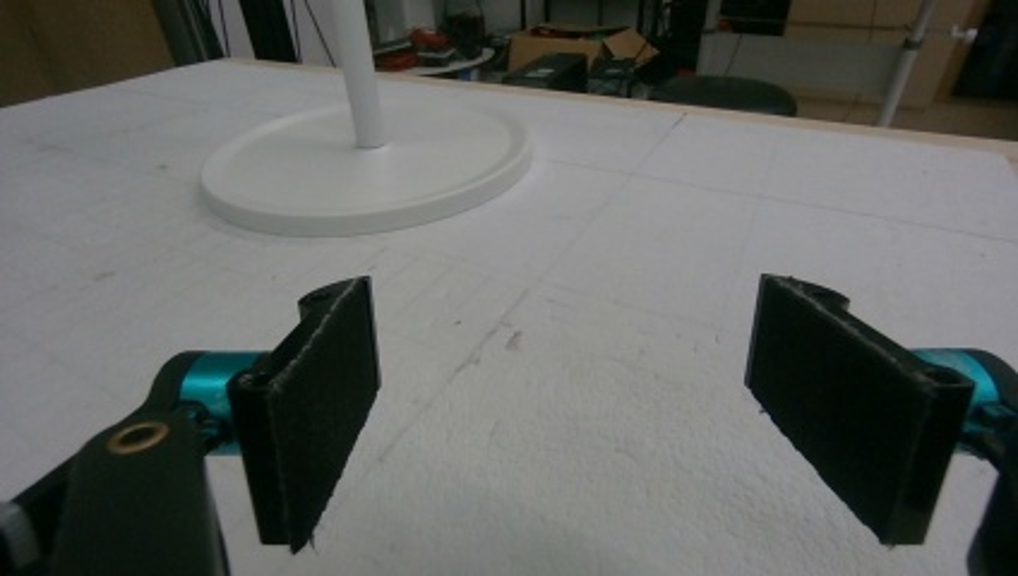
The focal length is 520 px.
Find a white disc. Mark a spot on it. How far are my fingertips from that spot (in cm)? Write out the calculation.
Where the fingertips would meet: pixel (549, 317), depth ≈ 11.2 cm
White disc: pixel (291, 181), depth ≈ 30.0 cm
Ahead = object depth − fingertip depth = 30.0 − 11.2 = 18.8 cm
Right of the fingertips ≈ -13.4 cm
Down from the fingertips ≈ -6.8 cm
Total distance = √(ahead² + right² + down²) = √(18.8² + (-13.4)² + (-6.8)²) = 24.1 cm
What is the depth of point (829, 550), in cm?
12.9
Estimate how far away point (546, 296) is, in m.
0.218
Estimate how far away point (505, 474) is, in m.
0.150
